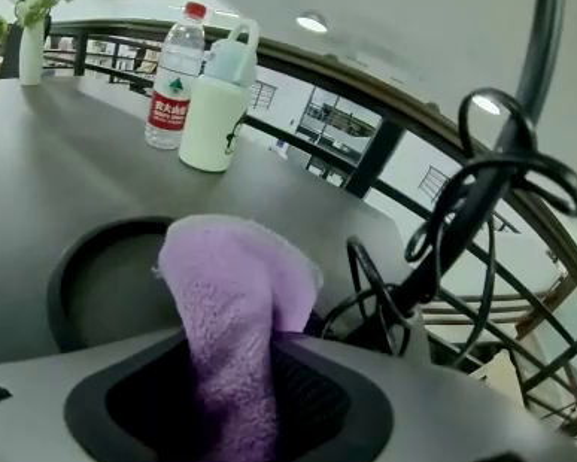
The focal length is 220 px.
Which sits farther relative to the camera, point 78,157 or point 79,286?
point 78,157

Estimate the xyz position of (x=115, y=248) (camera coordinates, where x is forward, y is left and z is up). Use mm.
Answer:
(141, 132, -16)

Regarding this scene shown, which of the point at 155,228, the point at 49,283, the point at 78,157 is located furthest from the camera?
the point at 78,157

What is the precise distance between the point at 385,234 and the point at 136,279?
413 mm

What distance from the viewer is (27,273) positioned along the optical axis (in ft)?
0.283

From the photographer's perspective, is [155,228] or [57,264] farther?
[155,228]

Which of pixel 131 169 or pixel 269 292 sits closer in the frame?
pixel 269 292

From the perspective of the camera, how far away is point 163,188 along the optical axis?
9.16 inches

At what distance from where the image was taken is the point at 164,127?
283mm

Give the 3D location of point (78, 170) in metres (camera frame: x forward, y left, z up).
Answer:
(0.182, 0.241, 0.070)

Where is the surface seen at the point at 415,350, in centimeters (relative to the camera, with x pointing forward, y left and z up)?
(20.9, -13.1, -11.8)

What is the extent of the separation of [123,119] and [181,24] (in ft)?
0.774

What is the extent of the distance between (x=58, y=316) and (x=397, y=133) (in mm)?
686

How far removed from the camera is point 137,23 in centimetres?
49.7

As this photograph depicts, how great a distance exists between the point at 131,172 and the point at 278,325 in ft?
0.829

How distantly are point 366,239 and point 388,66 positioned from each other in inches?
235.33

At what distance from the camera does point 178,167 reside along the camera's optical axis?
285 mm

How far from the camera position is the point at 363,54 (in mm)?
4378

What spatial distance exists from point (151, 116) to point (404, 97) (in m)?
0.568

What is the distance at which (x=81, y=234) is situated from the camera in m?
0.133

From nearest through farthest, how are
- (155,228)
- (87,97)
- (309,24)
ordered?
(155,228), (87,97), (309,24)

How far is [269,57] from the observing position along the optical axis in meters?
0.514

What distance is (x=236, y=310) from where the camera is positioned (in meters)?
0.095
